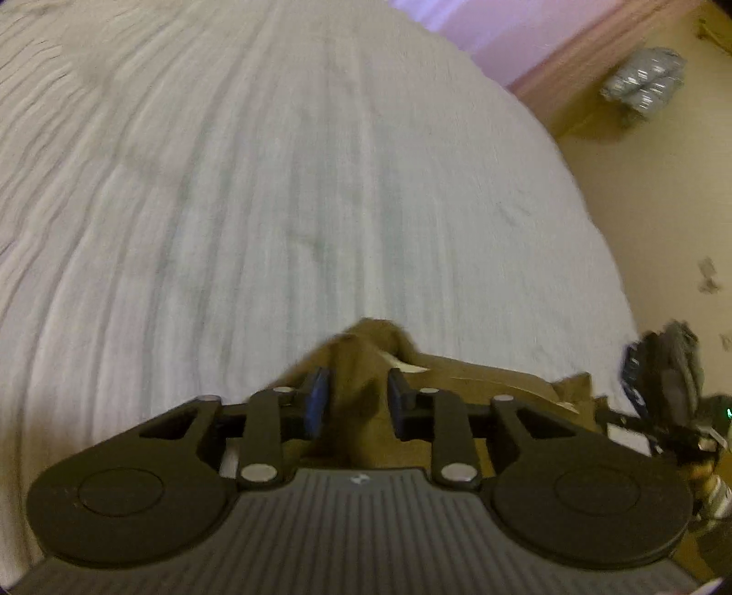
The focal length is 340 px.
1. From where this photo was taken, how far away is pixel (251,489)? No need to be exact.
6 centimeters
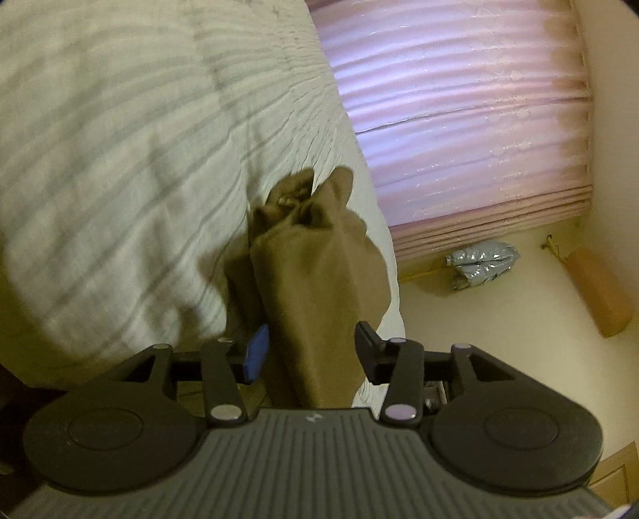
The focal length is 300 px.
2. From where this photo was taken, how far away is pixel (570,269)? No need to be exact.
196 centimeters
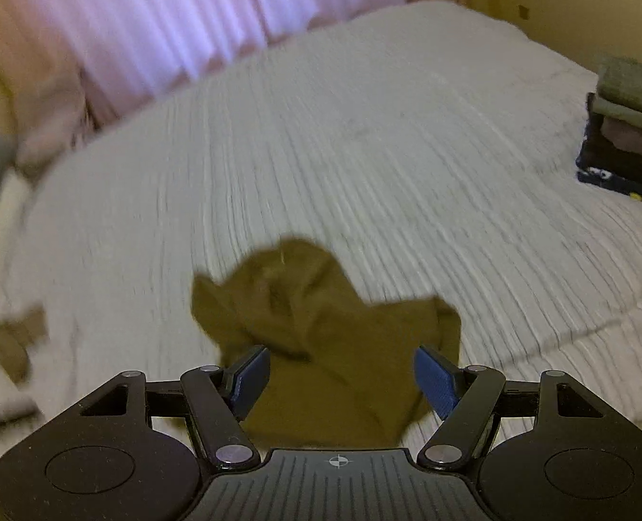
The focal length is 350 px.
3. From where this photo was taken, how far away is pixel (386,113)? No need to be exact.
72 centimeters
